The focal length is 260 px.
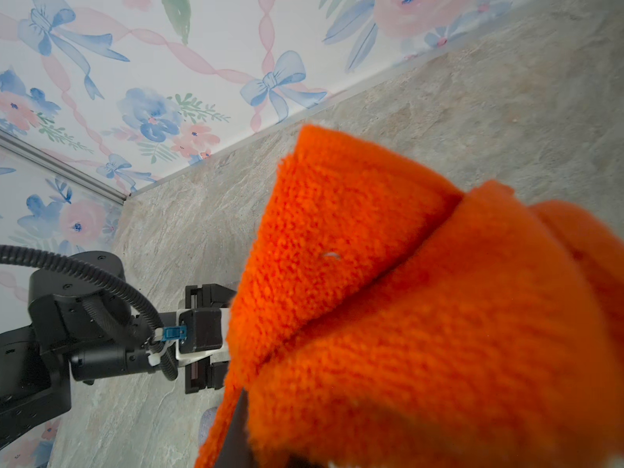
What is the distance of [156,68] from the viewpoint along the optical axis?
0.480 m

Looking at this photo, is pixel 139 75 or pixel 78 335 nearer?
pixel 78 335

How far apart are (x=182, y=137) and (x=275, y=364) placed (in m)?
0.704

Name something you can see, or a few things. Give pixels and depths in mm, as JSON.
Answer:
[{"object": "cloth", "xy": [422, 303], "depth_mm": 62}]

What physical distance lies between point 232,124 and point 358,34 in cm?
31.3

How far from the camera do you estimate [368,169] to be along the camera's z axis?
0.071 m

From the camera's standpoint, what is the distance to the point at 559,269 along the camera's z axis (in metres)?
0.062

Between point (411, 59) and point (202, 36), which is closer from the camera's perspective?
point (202, 36)

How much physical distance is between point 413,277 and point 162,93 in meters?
0.647

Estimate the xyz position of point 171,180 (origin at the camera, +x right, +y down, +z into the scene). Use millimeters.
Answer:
(-414, -145, 711)

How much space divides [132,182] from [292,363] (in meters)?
0.943

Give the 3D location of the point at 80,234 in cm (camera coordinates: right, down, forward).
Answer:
(-73.0, 0.2, 72.7)

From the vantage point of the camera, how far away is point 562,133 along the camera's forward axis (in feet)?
1.157

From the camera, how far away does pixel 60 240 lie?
2.212 ft

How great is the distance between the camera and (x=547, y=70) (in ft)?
1.267

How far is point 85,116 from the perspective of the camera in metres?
0.555

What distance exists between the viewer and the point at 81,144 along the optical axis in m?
0.629

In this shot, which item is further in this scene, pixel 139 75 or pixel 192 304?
pixel 139 75
